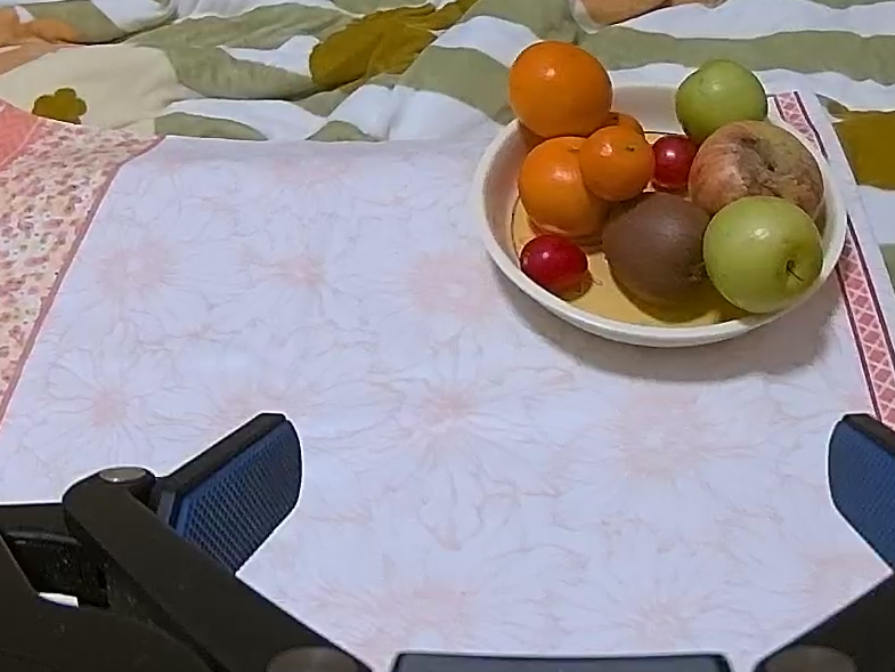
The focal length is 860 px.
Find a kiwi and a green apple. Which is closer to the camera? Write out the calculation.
Kiwi: pixel (660, 242), depth ≈ 41.1 cm
Green apple: pixel (763, 253), depth ≈ 37.0 cm
Depths: 37.0 < 41.1
Closer: green apple
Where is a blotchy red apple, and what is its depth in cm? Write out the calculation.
Pixel: (754, 171)
Endpoints: (695, 159), (823, 181)
Apparent span = √((823 - 695)² + (181 - 159)²) = 130 px
True span ≈ 6.9 cm
Depth = focal length × true span / apparent span = 860 × 6.9 / 130 = 45.6 cm
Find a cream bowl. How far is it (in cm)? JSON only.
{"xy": [660, 325], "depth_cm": 42.5}
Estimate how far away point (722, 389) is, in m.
0.40
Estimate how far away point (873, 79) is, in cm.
89.6
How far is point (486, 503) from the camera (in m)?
0.36
